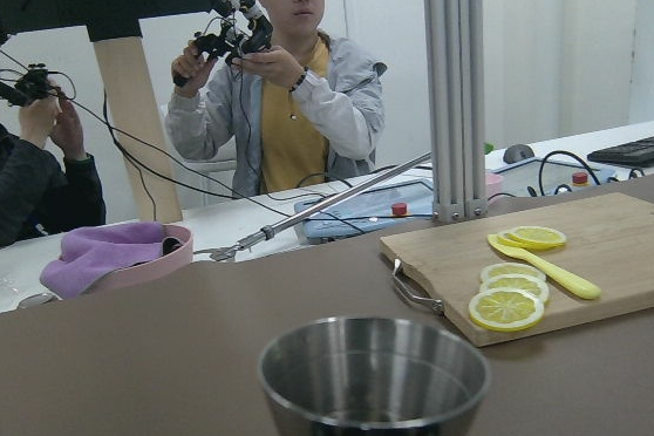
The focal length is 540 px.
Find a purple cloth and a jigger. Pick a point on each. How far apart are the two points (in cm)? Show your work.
Purple cloth: pixel (92, 251), depth ≈ 74.6 cm
Jigger: pixel (375, 397), depth ≈ 13.3 cm
Offset in the image plane ≈ 32.9 cm
Depth offset = 74.6 - 13.3 = 61.3 cm
Straight-line distance = sqrt(offset in the image plane^2 + depth offset^2) = sqrt(32.9^2 + 61.3^2) = 69.6 cm
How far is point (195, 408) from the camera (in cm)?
41.2
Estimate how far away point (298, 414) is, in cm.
9.7
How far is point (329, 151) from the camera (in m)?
1.430
